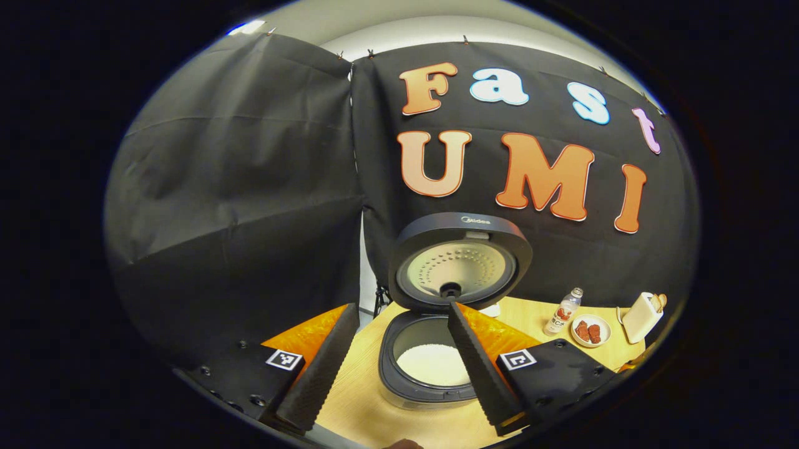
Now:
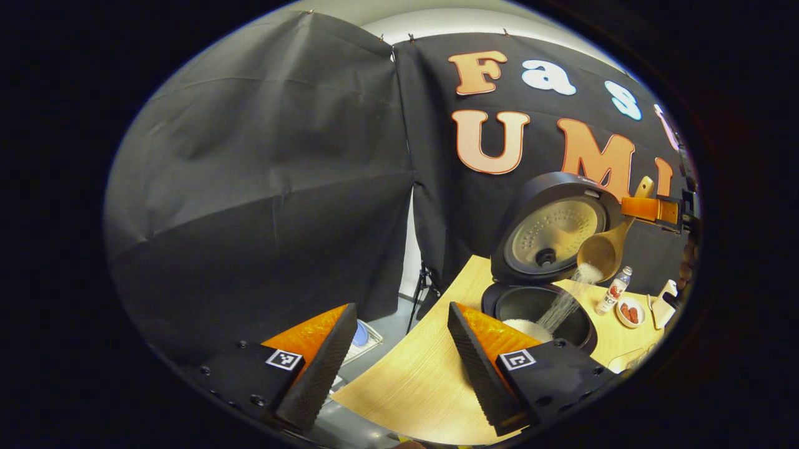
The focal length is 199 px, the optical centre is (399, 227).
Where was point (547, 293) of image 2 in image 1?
hidden
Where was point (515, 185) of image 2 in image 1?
[457, 206]
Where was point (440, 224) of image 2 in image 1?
[390, 244]
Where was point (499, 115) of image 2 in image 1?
[441, 135]
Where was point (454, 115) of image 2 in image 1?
[399, 137]
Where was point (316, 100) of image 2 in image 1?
[260, 135]
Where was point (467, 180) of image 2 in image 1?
[413, 202]
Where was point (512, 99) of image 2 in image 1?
[456, 116]
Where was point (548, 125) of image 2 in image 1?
[492, 141]
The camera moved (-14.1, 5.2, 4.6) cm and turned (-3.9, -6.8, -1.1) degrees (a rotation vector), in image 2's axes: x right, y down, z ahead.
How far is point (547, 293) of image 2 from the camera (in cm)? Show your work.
Match in image 1: hidden, so can't triangulate
Depth by eye: about 31.2 cm
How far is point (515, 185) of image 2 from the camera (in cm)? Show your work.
Match in image 1: (457, 206)
Lens distortion: too large to triangulate
Depth by eye: about 69.2 cm
